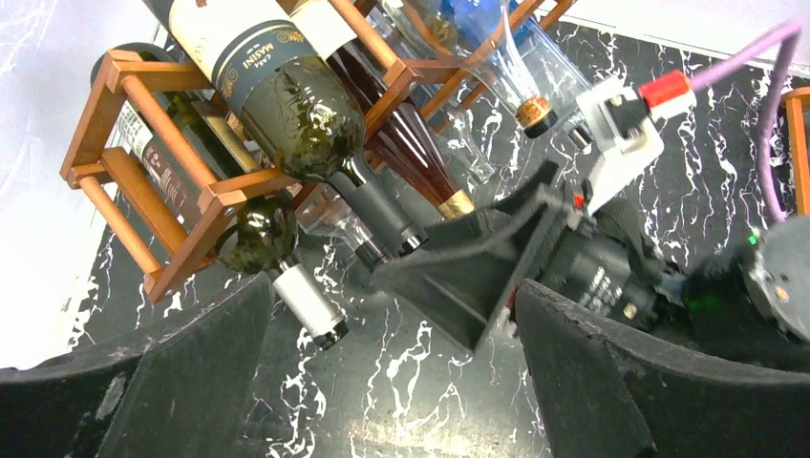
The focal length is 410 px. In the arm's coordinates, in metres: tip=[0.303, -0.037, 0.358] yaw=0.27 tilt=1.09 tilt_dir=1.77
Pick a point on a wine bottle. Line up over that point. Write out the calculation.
Wine bottle: at (293, 105)
Spot straight below the gripper: (355, 309)
Error right in the picture ≈ -0.051 m
Error up in the picture ≈ 0.121 m
Picture right, in the arm's axes = (cos(yaw), sin(yaw)) = (cos(0.27), sin(0.27)) = (0.964, 0.267)
Picture up, in the arm's axes = (-sin(yaw), cos(yaw)) = (-0.267, 0.964)
Move = error right × picture right + error up × picture up = -0.051 × (0.964, 0.267) + 0.121 × (-0.267, 0.964) = (-0.081, 0.103) m
Goal = tip + move = (0.303, -0.037) + (-0.081, 0.103) = (0.222, 0.066) m
Distance to move = √((-0.081)² + 0.103²) = 0.131 m
Lined up before moving (within 0.02 m)? 0.131 ≥ 0.02, so no
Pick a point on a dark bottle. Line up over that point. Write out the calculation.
Dark bottle: at (403, 142)
Spot straight below the gripper: (355, 309)
Error right in the picture ≈ 0.034 m
Error up in the picture ≈ 0.142 m
Picture right, in the arm's axes = (cos(yaw), sin(yaw)) = (cos(0.27), sin(0.27)) = (0.964, 0.267)
Picture up, in the arm's axes = (-sin(yaw), cos(yaw)) = (-0.267, 0.964)
Move = error right × picture right + error up × picture up = 0.034 × (0.964, 0.267) + 0.142 × (-0.267, 0.964) = (-0.005, 0.146) m
Goal = tip + move = (0.303, -0.037) + (-0.005, 0.146) = (0.298, 0.109) m
Distance to move = √((-0.005)² + 0.146²) = 0.146 m
Lined up before moving (within 0.02 m)? 0.146 ≥ 0.02, so no
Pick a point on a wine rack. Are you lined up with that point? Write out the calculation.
Wine rack: at (130, 78)
Spot straight below the gripper: (355, 309)
Error right in the picture ≈ -0.160 m
Error up in the picture ≈ 0.143 m
Picture right, in the arm's axes = (cos(yaw), sin(yaw)) = (cos(0.27), sin(0.27)) = (0.964, 0.267)
Picture up, in the arm's axes = (-sin(yaw), cos(yaw)) = (-0.267, 0.964)
Move = error right × picture right + error up × picture up = -0.160 × (0.964, 0.267) + 0.143 × (-0.267, 0.964) = (-0.192, 0.095) m
Goal = tip + move = (0.303, -0.037) + (-0.192, 0.095) = (0.111, 0.058) m
Distance to move = √((-0.192)² + 0.095²) = 0.214 m
Lined up (within 0.02 m)? 0.214 ≥ 0.02, so no
